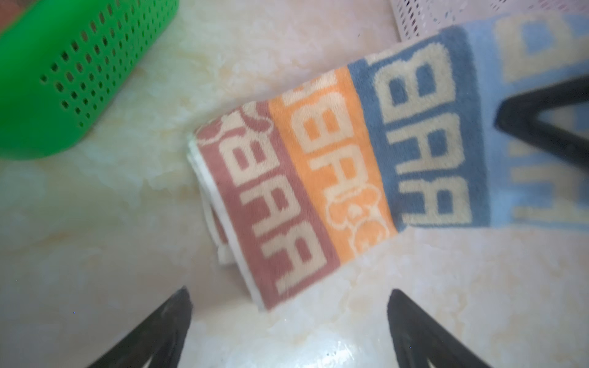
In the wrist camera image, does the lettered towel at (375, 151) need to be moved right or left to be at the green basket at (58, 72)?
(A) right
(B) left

B

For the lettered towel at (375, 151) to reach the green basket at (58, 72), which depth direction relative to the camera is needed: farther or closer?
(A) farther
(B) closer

B

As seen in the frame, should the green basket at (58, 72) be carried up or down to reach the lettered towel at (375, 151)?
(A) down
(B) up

A

